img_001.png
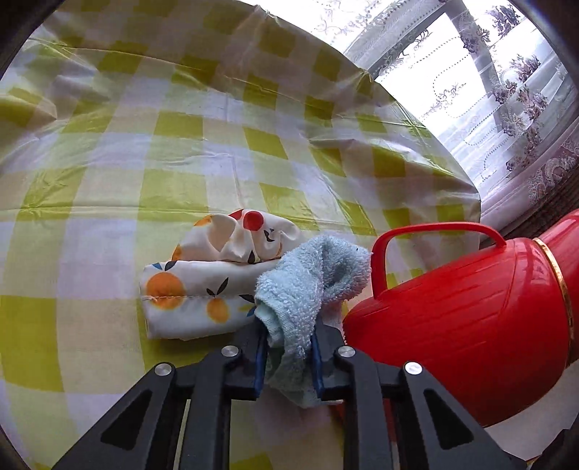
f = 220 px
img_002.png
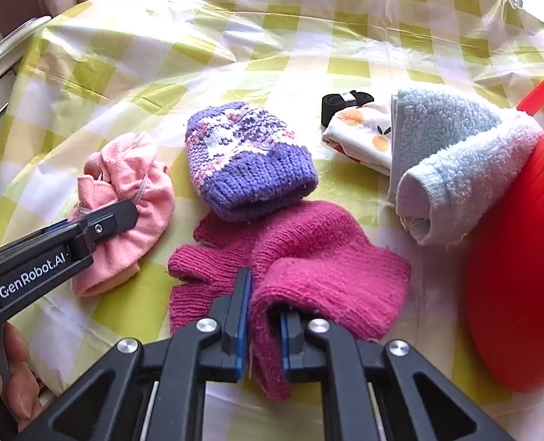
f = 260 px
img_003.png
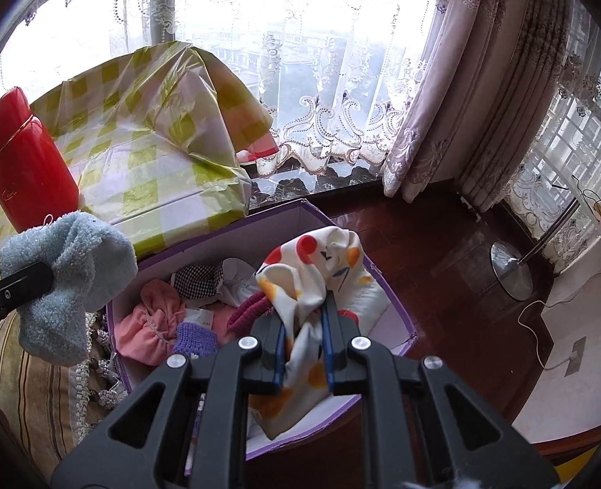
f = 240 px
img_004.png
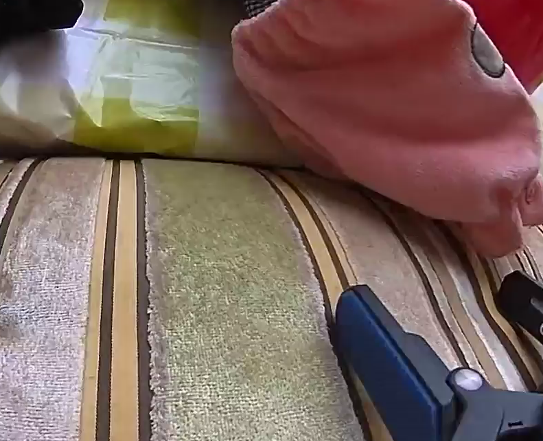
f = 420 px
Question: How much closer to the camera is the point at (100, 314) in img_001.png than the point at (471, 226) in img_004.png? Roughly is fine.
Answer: 79 mm

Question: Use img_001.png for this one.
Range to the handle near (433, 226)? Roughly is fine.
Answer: about 121 mm

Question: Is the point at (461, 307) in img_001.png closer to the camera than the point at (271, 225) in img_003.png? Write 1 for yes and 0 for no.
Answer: 1

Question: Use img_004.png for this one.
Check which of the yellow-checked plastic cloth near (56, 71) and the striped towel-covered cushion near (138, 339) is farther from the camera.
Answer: the yellow-checked plastic cloth

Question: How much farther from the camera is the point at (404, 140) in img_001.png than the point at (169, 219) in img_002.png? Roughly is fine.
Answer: 181 mm

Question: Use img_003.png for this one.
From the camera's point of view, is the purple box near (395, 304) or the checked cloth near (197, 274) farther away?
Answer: the checked cloth

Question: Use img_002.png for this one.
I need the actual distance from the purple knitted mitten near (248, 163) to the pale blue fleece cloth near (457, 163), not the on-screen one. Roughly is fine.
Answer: about 104 mm

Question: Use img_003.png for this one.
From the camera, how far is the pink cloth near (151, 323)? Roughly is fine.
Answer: about 229 mm

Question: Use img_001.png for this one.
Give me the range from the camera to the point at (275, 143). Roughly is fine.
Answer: about 277 mm

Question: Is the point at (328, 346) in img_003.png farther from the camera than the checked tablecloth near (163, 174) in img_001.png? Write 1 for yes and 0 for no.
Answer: 0

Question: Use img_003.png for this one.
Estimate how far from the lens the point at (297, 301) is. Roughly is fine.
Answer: about 101 mm

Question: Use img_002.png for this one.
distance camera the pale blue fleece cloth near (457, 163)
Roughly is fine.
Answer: about 84 mm

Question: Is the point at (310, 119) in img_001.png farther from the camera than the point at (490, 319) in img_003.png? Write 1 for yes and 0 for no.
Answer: 0

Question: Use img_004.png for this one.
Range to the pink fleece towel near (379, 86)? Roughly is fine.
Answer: about 163 mm

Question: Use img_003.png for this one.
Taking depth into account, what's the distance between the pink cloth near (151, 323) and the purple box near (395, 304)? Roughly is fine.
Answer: about 288 mm

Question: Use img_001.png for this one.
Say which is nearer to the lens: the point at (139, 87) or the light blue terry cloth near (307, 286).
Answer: the light blue terry cloth near (307, 286)

